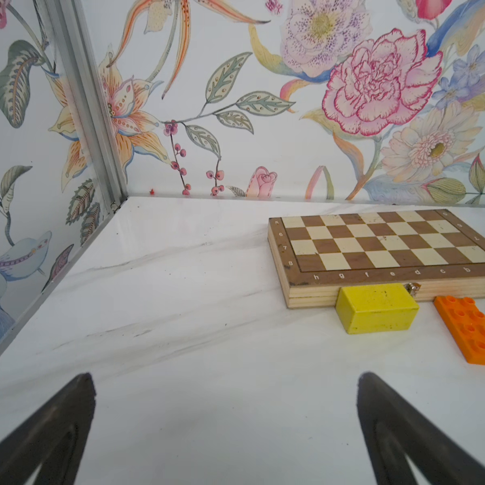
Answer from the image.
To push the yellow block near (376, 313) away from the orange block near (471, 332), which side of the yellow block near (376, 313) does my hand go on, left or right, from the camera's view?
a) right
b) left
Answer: a
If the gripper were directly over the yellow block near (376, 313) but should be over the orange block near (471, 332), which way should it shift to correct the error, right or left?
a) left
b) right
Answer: b
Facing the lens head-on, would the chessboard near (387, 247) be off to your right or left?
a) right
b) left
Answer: b
